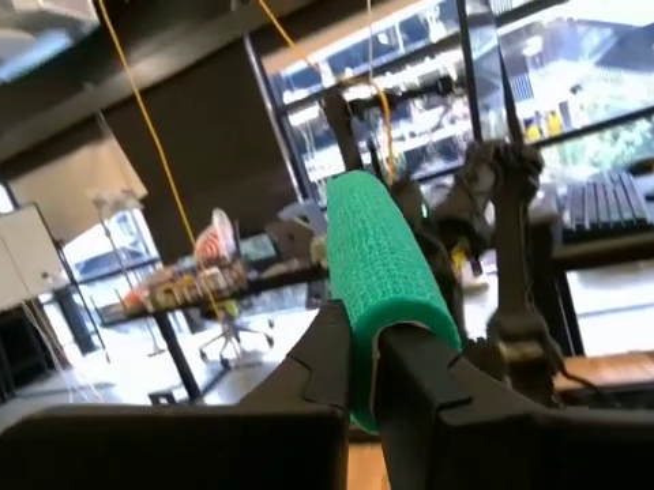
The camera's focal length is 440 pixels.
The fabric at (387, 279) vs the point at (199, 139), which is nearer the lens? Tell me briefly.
The fabric at (387, 279) is in front.

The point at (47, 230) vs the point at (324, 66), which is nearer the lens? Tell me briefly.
The point at (324, 66) is in front.

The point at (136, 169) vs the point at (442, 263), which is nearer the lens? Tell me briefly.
The point at (442, 263) is in front.

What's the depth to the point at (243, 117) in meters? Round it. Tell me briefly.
The camera is 3.6 metres from the point at (243, 117).

